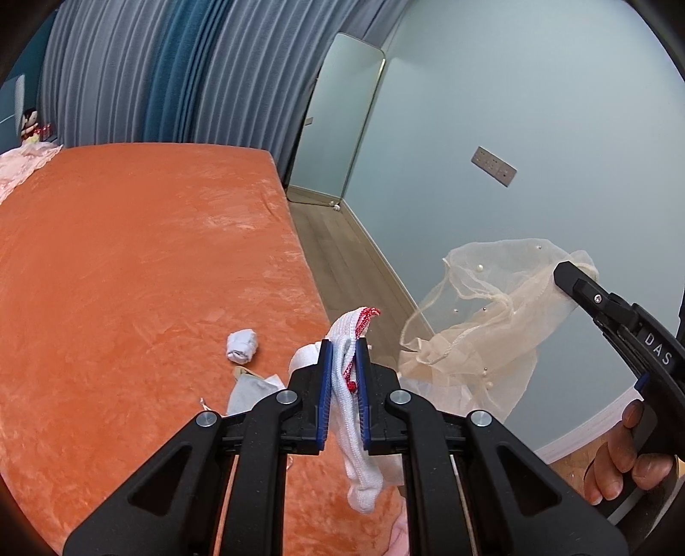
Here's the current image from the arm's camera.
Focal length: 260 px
Input: Check whether the camera can see a grey scrap. Answer in JSON.
Output: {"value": true}
Input: What's the depth of point (302,102) in this frame, in centimetres? Answer in JSON.
Output: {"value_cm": 157.5}
Input: Find an orange bed. Give the pixel, then the depth in centimetres. Answer in JSON.
Output: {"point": [129, 265], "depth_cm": 46.6}
Input: point (275,207) further than 200 centimetres from cam
Answer in JSON.
Output: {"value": false}
